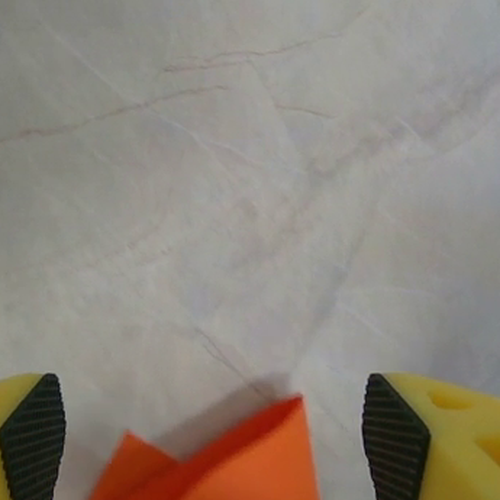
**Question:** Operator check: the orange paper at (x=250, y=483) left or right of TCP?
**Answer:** right

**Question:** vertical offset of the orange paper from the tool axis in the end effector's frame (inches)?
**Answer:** 2.4 down

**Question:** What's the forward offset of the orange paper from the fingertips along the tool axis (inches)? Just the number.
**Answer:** 1.2

